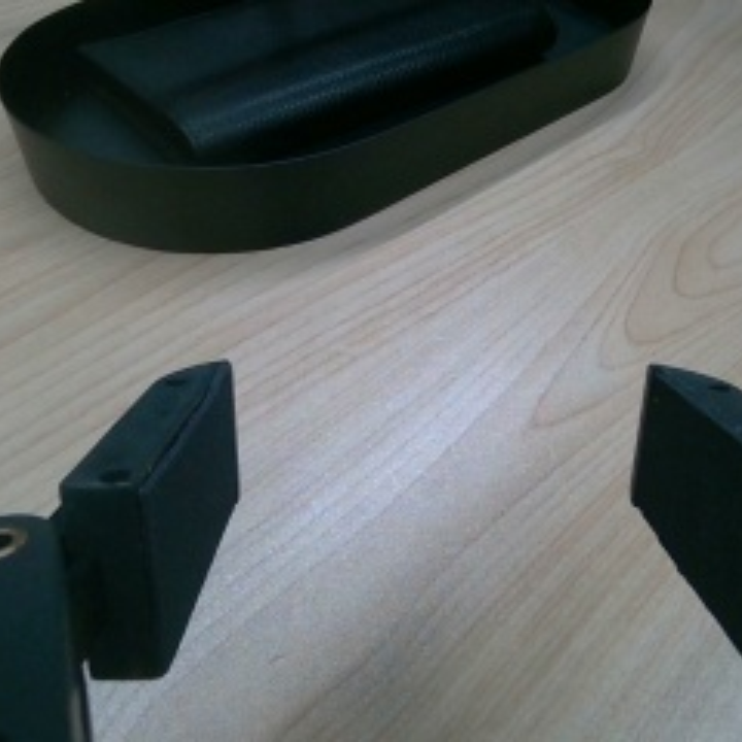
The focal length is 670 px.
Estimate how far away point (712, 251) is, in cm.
22.6
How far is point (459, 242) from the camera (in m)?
0.22
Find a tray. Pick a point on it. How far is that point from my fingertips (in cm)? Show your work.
Where the fingertips would meet: pixel (431, 416), depth ~ 11.4 cm
Tray: pixel (183, 199), depth ~ 20.1 cm
Forward = object depth - fingertip depth = 20.1 - 11.4 = 8.7 cm
Right of the fingertips ~ -6.7 cm
Down from the fingertips ~ -5.9 cm
Distance = sqrt(forward**2 + right**2 + down**2) = sqrt(8.7**2 + (-6.7)**2 + (-5.9)**2) = 12.5 cm
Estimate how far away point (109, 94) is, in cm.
25.7
